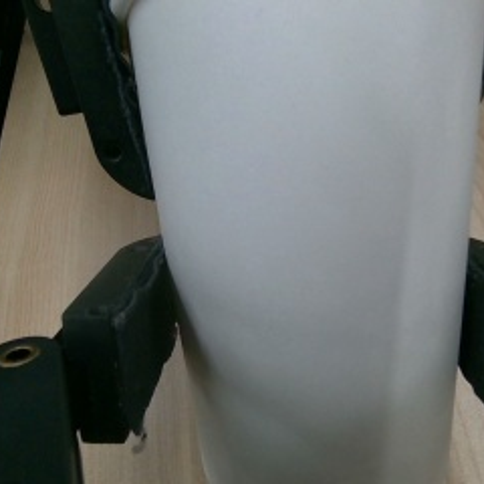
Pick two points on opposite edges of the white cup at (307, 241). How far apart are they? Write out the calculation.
Physical span ≈ 5.1 cm
Opposite edges: (164, 241), (466, 241)
Apparent span = 466 − 164 = 302 px
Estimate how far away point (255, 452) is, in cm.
8.1
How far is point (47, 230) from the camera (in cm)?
20.5
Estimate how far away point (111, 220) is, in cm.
20.1
